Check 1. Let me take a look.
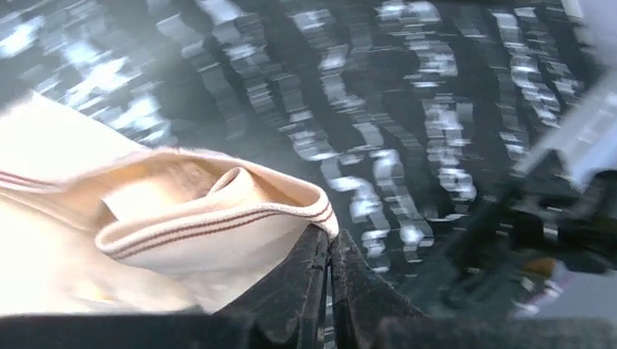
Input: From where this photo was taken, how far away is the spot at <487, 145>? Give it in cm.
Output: 47.5 centimeters.
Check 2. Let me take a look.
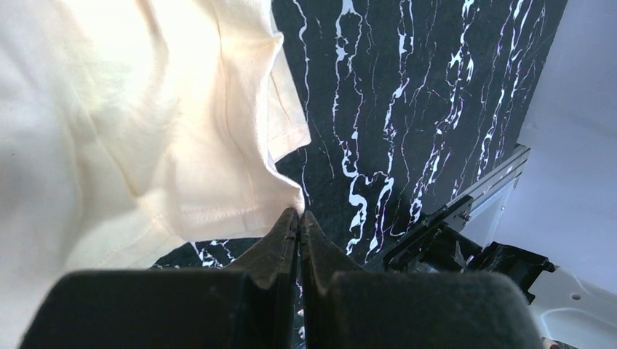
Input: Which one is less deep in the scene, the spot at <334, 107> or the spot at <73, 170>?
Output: The spot at <73, 170>.
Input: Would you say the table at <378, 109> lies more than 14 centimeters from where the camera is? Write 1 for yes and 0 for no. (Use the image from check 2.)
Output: 1
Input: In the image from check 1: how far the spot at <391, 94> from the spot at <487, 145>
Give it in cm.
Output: 13.2 centimeters.
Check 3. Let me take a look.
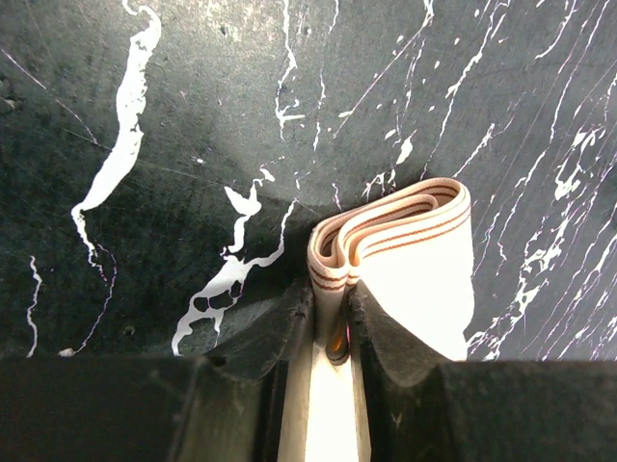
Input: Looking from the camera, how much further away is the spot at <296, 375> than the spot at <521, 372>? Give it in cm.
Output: 5.7 centimeters.
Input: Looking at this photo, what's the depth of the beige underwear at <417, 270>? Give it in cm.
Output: 15.6 centimeters.
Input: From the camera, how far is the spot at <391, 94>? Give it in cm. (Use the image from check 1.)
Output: 41.9 centimeters.
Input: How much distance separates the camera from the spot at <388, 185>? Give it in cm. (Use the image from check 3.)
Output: 15.3 centimeters.
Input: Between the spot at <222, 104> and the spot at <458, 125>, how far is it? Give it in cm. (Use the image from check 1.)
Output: 23.9 centimeters.
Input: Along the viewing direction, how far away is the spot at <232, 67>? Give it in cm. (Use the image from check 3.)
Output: 10.6 centimeters.
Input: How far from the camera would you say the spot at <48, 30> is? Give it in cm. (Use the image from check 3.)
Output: 8.5 centimeters.
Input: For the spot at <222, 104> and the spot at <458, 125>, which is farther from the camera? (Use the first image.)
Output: The spot at <458, 125>.
